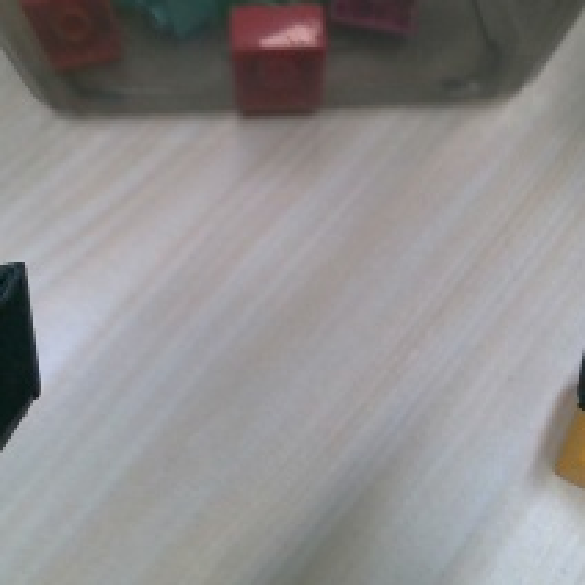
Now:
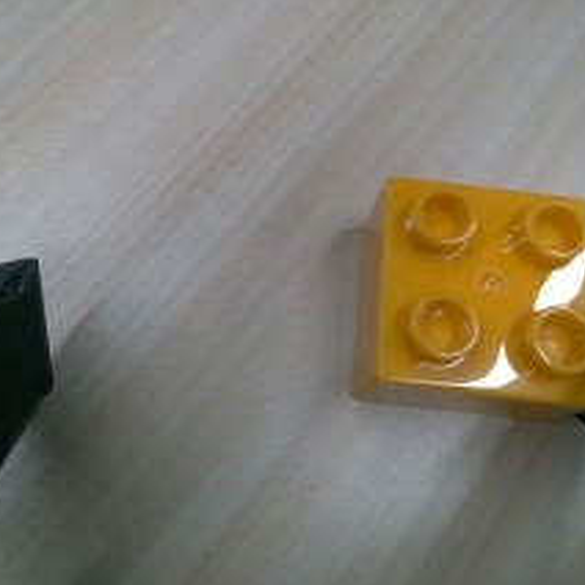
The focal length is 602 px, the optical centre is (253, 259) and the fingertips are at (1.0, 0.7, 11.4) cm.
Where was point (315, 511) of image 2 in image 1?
[515, 549]
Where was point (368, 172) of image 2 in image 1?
[519, 340]
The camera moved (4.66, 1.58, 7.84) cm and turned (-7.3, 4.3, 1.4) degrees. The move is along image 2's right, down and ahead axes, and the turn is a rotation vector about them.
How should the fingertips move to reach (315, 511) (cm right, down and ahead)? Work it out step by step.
Same point in image 1: (515, 549)
Lens distortion: small
Without the rotation = (515, 549) rotated by (7.3, -4.3, -1.4) degrees = (457, 448)
Shift in x = 457 − 315 = 142 px
Pixels from centre = 457 − 253 = 204 px
Depth = (focal length × move right − pixels from centre × move ahead) / shift = (602 × 4.66 − 204 × 7.84) / 142 = (2805.32 − 1599.36) / 142 = 1205.96 / 142 = 8.5 cm
Right of the camera = (x − centre x) × depth / focal length = (315 − 253) × 8.5 / 602 = 0.9 cm
Down from the camera = (y − centre y) × depth / focal length = (511 − 259) × 8.5 / 602 = 3.6 cm
Offset = (right, down, depth) − fingertips = (0.9, 3.6, 8.5) − (1.0, 0.7, 11.4) = (-0.1, 2.9, -2.9) cm
Is that point where the fingertips would close? no
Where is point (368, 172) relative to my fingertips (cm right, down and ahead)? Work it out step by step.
Same point in image 1: (519, 340)
Lens distortion: small
Without the rotation = (519, 340) rotated by (7.3, -4.3, -1.4) degrees = (466, 256)
Shift in x = 466 − 368 = 98 px
Pixels from centre = 466 − 253 = 213 px
Depth = (focal length × move right − pixels from centre × move ahead) / shift = (602 × 4.66 − 213 × 7.84) / 98 = (2805.32 − 1669.92) / 98 = 1135.4 / 98 = 11.6 cm
Right of the camera = (x − centre x) × depth / focal length = (368 − 253) × 11.6 / 602 = 2.2 cm
Down from the camera = (y − centre y) × depth / focal length = (172 − 259) × 11.6 / 602 = -1.7 cm
Offset = (right, down, depth) − fingertips = (2.2, -1.7, 11.6) − (1.0, 0.7, 11.4) = (1.2, -2.4, 0.2) cm
Is that point where the fingertips would close? no
